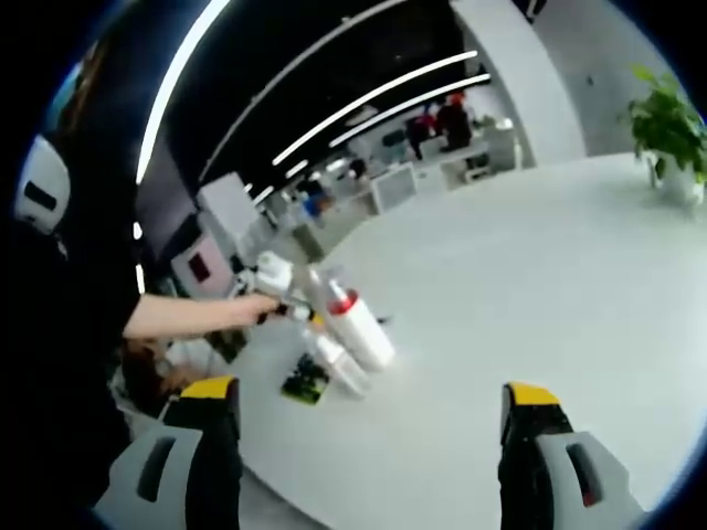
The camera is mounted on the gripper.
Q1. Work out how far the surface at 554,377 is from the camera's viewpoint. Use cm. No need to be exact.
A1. 18

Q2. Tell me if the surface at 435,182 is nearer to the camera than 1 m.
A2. No

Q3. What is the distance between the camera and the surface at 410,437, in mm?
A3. 216

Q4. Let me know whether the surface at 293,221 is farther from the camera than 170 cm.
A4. Yes

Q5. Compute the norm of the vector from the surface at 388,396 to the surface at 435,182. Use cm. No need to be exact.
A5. 232

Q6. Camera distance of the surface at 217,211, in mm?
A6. 3746

